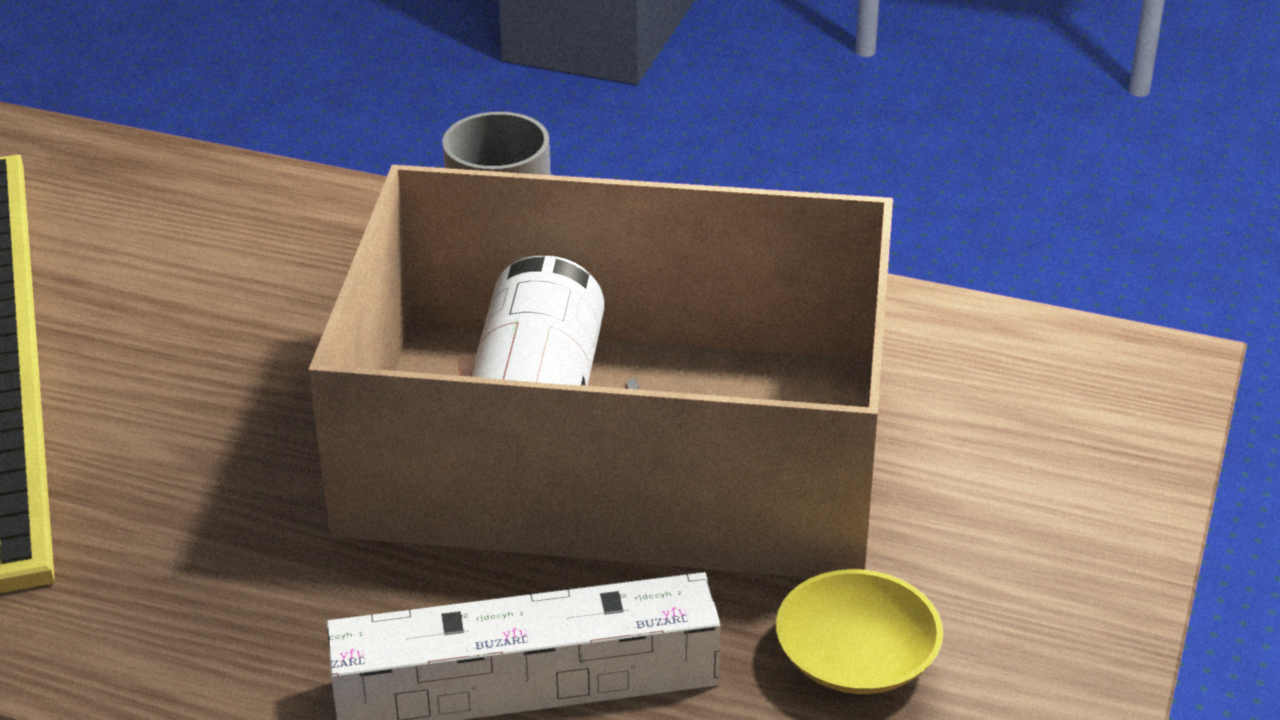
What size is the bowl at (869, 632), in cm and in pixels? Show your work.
True size ≈ 8.6 cm
Opposite edges: (777, 632), (942, 632)
Apparent size = 942 - 777 = 165 px
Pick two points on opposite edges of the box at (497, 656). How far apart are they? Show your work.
True size ≈ 19.6 cm
Opposite edges: (332, 678), (719, 628)
Apparent size = √((719 - 332)² + (678 - 628)²) = 390 px
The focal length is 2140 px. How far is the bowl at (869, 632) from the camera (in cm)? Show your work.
Depth = focal length × true size / apparent size = 2140 × 8.6 / 165 = 111.5 cm
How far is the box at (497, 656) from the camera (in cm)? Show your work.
Depth = focal length × true size / apparent size = 2140 × 19.6 / 390 = 107.5 cm
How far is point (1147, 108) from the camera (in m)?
2.876
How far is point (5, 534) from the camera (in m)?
1.182
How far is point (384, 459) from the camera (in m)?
1.163
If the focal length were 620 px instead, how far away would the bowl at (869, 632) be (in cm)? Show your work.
Depth = focal length × true size / apparent size = 620 × 8.6 / 165 = 32.3 cm
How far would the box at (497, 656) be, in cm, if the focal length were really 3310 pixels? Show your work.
Depth = focal length × true size / apparent size = 3310 × 19.6 / 390 = 166.3 cm
